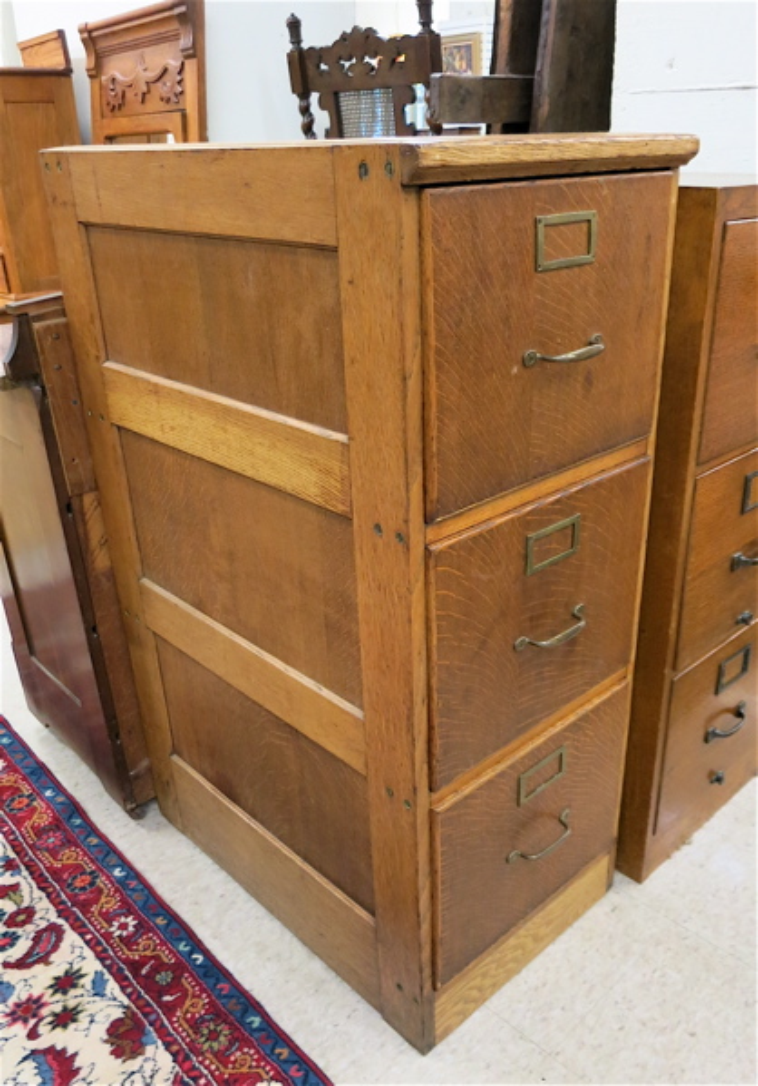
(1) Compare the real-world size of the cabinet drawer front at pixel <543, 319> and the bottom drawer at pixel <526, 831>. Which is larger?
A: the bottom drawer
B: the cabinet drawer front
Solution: A
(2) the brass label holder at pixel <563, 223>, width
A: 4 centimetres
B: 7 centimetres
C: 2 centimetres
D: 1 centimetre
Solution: B
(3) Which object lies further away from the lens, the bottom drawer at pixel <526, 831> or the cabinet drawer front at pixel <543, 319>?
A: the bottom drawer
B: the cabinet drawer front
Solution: A
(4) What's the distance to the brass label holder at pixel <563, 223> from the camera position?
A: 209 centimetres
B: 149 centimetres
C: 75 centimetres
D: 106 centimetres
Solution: D
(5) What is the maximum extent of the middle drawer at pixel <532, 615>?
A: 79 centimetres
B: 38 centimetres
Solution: B
